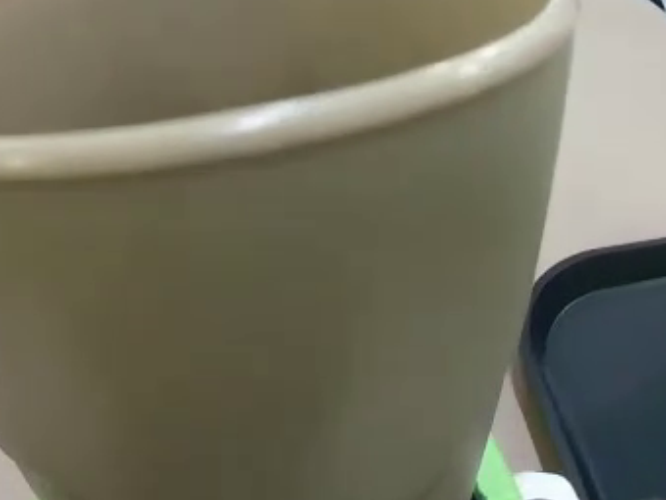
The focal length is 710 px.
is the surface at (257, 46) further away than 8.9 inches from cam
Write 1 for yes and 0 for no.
0
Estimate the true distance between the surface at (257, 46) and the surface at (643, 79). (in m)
0.437
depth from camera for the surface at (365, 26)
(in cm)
10.4
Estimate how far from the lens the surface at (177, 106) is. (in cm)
11.1
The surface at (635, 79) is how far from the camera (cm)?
46.8
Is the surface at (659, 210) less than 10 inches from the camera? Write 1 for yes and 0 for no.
0
